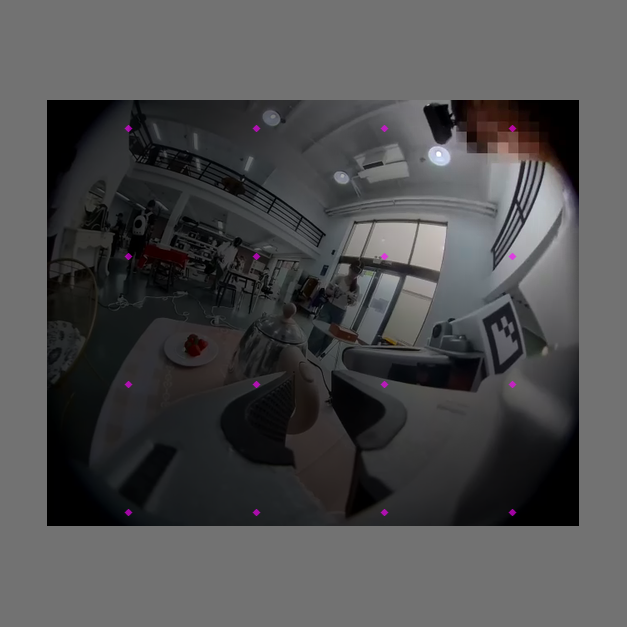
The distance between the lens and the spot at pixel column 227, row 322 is 1.77 metres.
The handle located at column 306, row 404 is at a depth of 0.12 metres.
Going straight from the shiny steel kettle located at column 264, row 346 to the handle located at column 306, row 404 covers 0.09 metres.
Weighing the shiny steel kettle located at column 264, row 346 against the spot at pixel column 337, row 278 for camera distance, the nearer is the shiny steel kettle located at column 264, row 346.
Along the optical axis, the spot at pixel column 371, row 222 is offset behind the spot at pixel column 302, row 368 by 3.66 metres.
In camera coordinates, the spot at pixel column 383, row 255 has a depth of 3.47 metres.
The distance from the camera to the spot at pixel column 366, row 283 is 3.80 metres.
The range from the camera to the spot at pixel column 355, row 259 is 4.08 metres.
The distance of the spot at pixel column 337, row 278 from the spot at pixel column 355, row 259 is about 3.08 metres.
